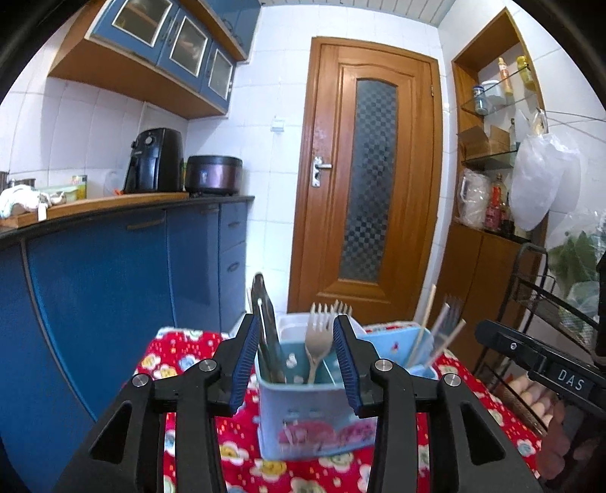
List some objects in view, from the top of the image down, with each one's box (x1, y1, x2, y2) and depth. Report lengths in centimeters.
brown wooden door: [289, 40, 442, 323]; 127.2 cm
black air fryer: [123, 128, 183, 193]; 72.0 cm
white plastic bag: [458, 168, 490, 229]; 92.6 cm
metal tongs: [250, 273, 286, 383]; 19.2 cm
metal fork: [305, 303, 335, 385]; 20.9 cm
light blue utensil holder: [255, 327, 438, 461]; 16.3 cm

